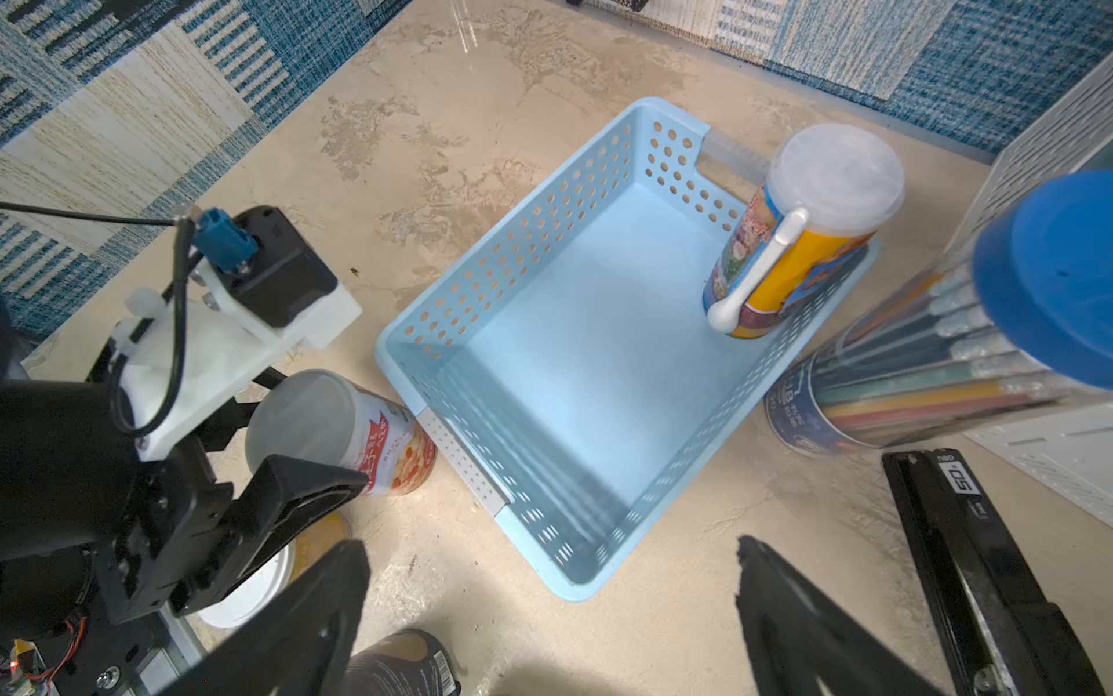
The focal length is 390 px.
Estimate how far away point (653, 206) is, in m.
0.389
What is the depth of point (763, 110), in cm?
41.9
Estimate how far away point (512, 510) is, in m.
0.232
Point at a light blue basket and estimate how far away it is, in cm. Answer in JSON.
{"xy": [577, 375], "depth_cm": 34.2}
